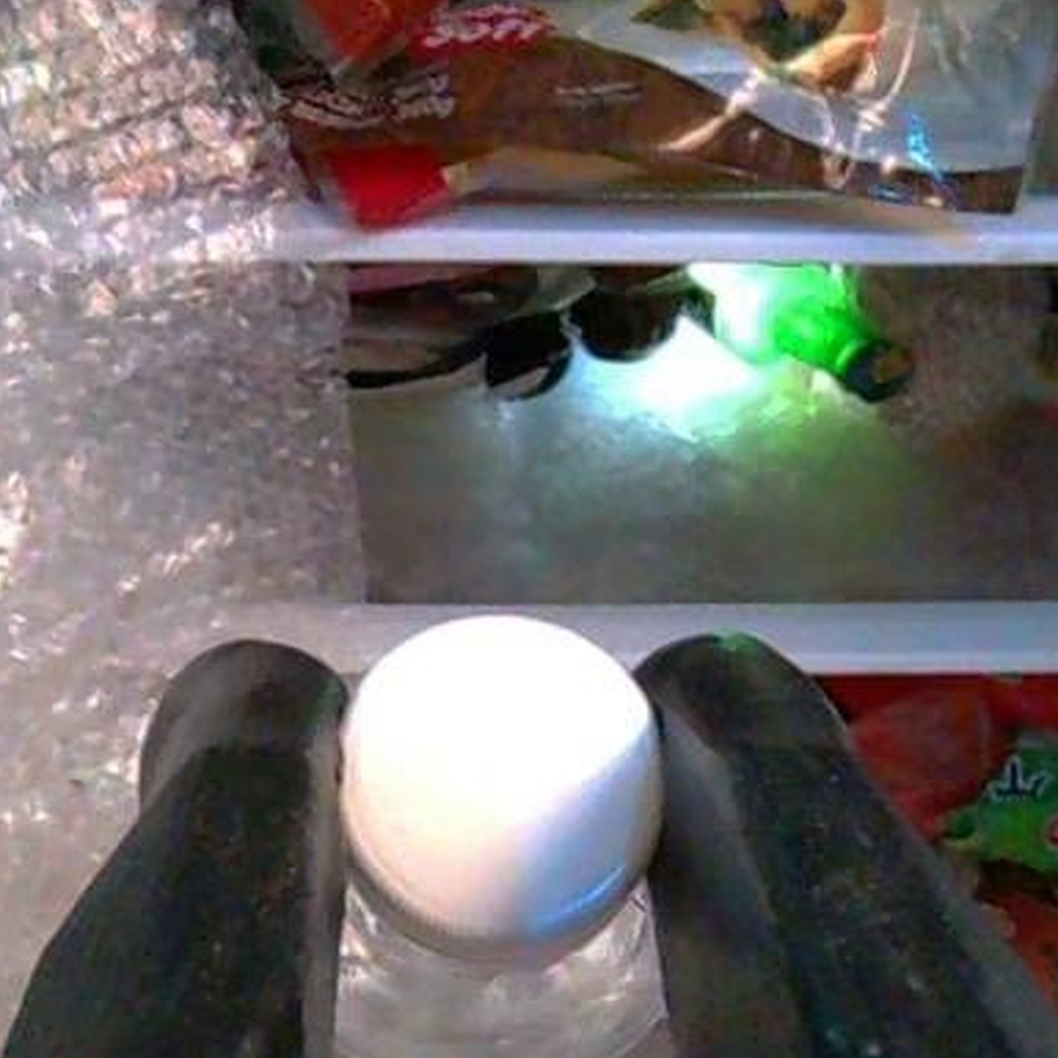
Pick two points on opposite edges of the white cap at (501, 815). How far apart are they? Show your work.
Actual size ≈ 2.7 cm
Opposite edges: (501, 618), (501, 960)
Size in the image = 960 − 618 = 342 px
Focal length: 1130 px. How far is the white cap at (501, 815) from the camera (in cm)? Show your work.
Distance from the camera = focal length × actual size / size in the image = 1130 × 2.7 / 342 = 8.9 cm
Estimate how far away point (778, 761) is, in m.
0.08
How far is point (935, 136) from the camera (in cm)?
28.6
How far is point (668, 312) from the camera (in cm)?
64.1
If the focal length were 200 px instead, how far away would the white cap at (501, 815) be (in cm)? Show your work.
Distance from the camera = focal length × actual size / size in the image = 200 × 2.7 / 342 = 1.6 cm
